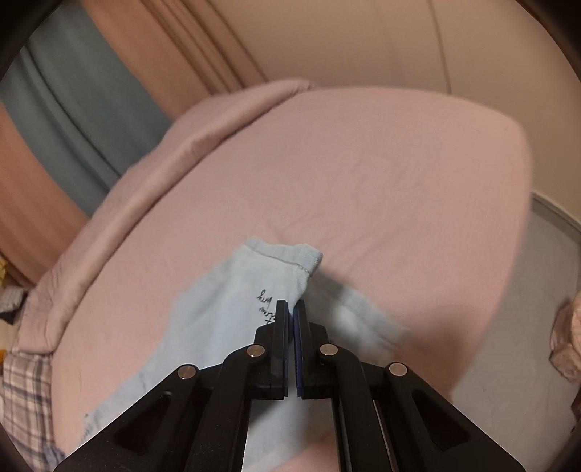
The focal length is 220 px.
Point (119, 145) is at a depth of 93.1 centimeters.
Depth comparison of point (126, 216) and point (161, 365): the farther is point (126, 216).
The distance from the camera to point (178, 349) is 18.9 centimeters.
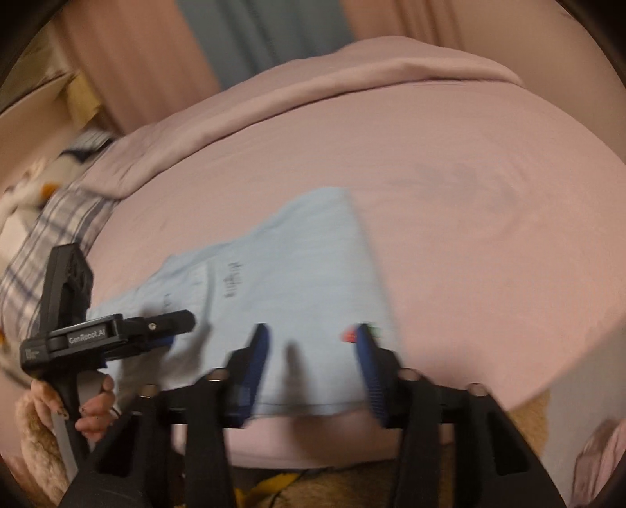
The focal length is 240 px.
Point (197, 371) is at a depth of 18.6 centimeters.
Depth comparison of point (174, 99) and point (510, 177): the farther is point (174, 99).
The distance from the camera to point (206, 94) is 106.7 centimeters.
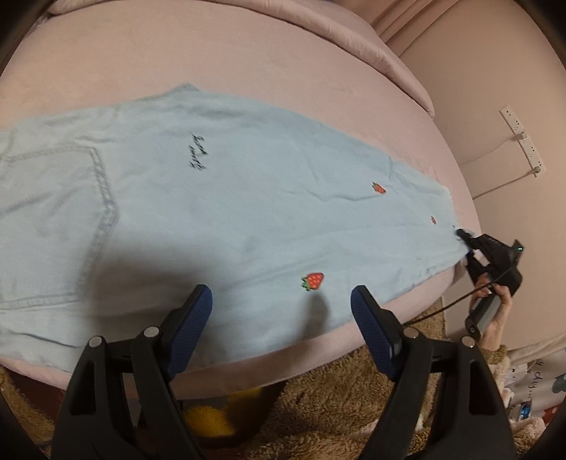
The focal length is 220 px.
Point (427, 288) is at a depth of 24.2 centimeters.
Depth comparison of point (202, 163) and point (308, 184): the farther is point (308, 184).
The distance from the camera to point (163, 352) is 6.3 centimeters.
